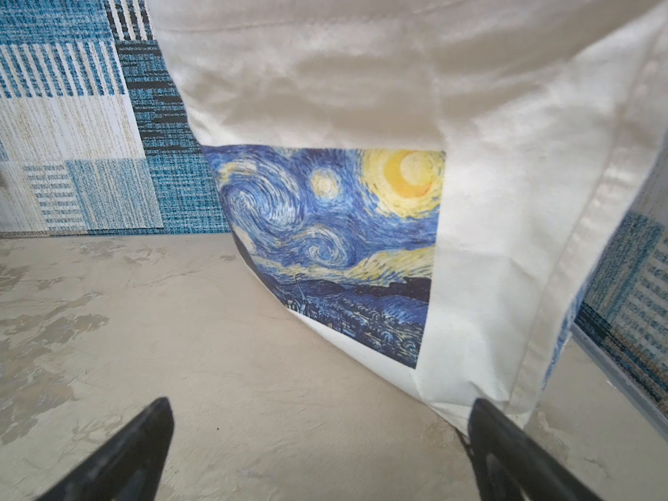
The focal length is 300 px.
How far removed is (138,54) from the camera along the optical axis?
397 millimetres

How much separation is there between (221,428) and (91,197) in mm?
459

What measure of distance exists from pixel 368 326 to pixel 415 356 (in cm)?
3.7

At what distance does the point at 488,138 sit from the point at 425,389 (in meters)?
0.165

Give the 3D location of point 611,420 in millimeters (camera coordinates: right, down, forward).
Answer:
(205, 117, 232)

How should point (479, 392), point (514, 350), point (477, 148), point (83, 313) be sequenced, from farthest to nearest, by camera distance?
1. point (83, 313)
2. point (479, 392)
3. point (514, 350)
4. point (477, 148)

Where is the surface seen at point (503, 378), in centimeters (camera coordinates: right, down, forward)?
(9.7, 6.9, 17.7)

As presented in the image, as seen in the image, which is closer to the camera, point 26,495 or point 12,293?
point 26,495

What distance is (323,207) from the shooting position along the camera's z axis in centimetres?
18.8

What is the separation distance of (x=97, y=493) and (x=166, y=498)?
170mm

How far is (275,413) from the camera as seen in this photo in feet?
0.763

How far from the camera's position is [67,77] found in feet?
1.326

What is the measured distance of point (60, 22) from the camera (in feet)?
1.230

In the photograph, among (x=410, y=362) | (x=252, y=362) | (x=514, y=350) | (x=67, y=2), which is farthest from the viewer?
(x=67, y=2)

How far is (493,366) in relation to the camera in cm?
17.8

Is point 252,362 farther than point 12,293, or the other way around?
point 12,293

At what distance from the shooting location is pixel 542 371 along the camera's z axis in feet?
0.520

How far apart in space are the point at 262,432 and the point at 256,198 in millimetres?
160

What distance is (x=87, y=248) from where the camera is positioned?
433 millimetres

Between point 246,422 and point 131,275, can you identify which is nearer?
point 246,422

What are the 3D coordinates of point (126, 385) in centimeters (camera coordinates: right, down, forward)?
(-17.7, 10.7, 24.8)

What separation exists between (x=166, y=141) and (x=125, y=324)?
0.900 ft

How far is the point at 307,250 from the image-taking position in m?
0.215
